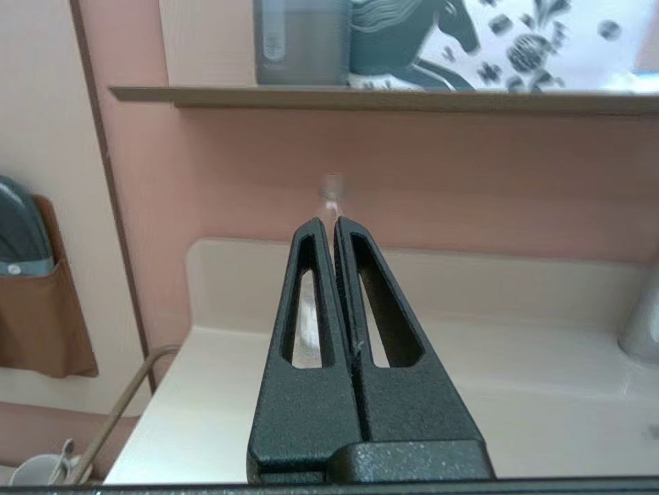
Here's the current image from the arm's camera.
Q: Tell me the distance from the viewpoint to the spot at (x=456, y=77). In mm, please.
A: 359 millimetres
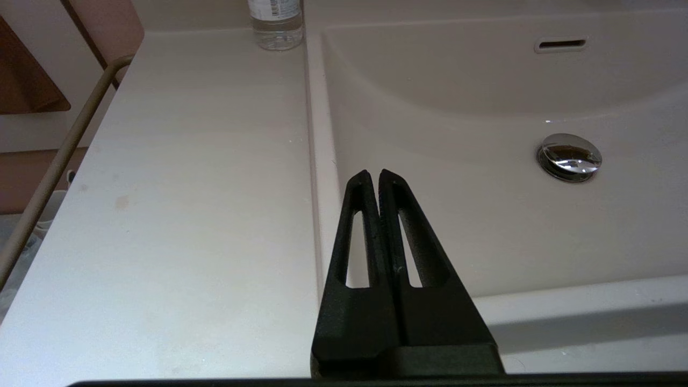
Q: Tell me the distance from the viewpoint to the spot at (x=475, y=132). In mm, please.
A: 437 millimetres
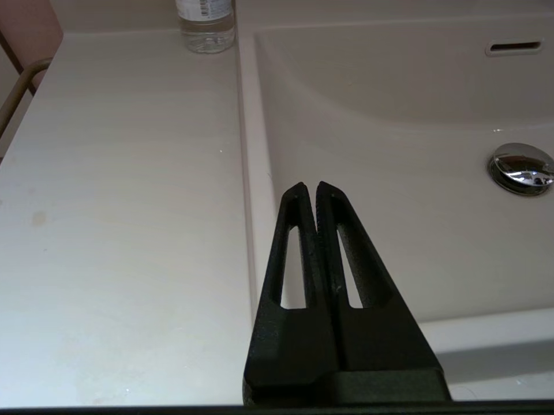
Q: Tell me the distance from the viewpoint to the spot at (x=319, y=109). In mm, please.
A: 431 millimetres
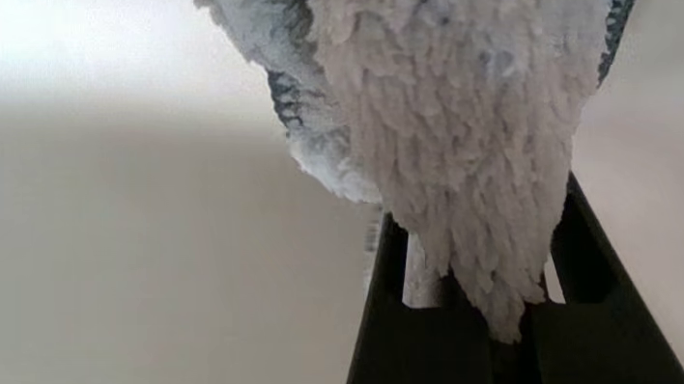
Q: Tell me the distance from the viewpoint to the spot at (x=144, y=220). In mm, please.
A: 244 millimetres
